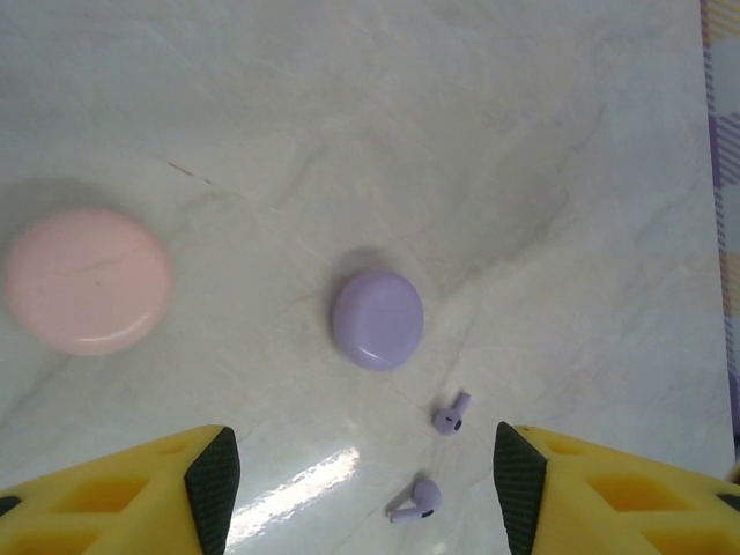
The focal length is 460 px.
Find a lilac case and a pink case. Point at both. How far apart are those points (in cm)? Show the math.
Lilac case: pixel (377, 319), depth: about 21.2 cm
Pink case: pixel (89, 280), depth: about 14.6 cm
Offset in the image plane: about 9.7 cm
Depth offset = 21.2 - 14.6 = 6.6 cm
Distance = sqrt(offset in the image plane^2 + depth offset^2) = sqrt(9.7^2 + 6.6^2) = 11.7 cm
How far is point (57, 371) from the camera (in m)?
0.157
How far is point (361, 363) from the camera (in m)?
0.215
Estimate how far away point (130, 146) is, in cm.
17.0
